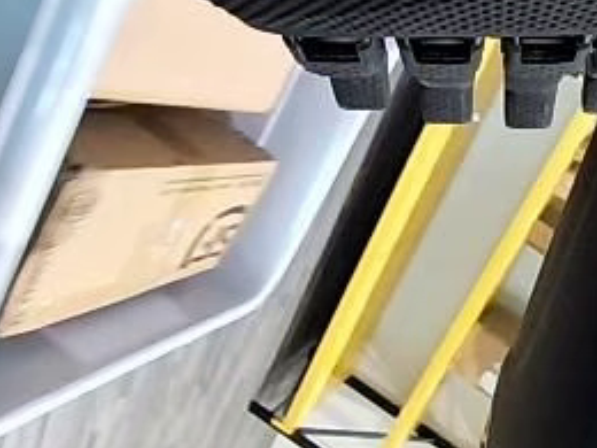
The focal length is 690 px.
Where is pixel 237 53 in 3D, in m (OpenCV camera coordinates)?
(-0.051, -0.148, 0.632)

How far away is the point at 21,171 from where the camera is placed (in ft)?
1.381

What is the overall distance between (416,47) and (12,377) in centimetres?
50.7

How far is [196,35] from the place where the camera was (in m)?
0.583

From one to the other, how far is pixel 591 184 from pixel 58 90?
14.74 inches

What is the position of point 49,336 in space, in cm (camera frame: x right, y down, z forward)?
(-17.9, 8.3, 61.0)

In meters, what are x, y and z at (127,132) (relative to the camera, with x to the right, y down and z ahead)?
(-0.128, -0.074, 0.601)

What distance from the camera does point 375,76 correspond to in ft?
0.484

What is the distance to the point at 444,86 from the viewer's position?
0.147 meters

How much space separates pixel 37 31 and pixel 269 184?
39.2 centimetres

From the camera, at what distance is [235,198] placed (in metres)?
0.715

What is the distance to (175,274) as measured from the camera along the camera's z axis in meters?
0.712

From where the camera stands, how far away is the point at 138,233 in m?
0.615

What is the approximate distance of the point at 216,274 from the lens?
0.785m

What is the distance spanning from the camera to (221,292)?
77.2 centimetres
